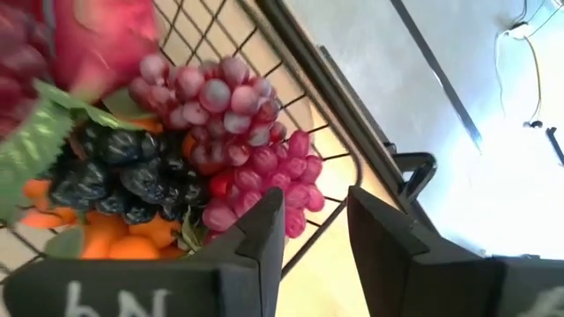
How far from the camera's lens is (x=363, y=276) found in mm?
86

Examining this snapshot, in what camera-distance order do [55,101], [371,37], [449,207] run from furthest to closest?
[449,207] > [371,37] > [55,101]

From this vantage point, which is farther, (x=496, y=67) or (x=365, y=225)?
(x=496, y=67)

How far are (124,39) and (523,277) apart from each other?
0.223 m

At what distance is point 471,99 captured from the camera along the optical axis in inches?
65.13

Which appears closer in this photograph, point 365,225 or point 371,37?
point 365,225

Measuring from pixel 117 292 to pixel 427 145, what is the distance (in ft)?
5.475

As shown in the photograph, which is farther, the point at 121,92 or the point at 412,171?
the point at 412,171

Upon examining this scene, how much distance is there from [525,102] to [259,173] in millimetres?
2349

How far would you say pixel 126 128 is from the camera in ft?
0.499

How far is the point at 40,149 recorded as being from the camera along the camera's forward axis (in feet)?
0.424

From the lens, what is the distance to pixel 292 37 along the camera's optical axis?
1.072 feet

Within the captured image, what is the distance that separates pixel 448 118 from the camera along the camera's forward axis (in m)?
1.571

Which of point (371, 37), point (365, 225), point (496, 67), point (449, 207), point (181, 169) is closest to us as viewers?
point (365, 225)

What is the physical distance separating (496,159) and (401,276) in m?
2.102

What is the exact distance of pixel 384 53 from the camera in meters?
1.421

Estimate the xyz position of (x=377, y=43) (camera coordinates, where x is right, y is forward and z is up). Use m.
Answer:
(0.481, 1.407, 0.566)

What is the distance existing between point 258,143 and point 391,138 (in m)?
1.335

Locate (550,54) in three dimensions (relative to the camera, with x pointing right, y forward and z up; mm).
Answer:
(1825, 1919, 703)

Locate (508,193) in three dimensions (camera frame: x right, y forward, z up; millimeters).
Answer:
(1413, 1757, -217)

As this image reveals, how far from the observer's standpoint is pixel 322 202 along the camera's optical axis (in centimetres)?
20.6

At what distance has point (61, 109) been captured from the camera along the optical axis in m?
0.137

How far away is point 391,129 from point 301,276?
1.221 metres
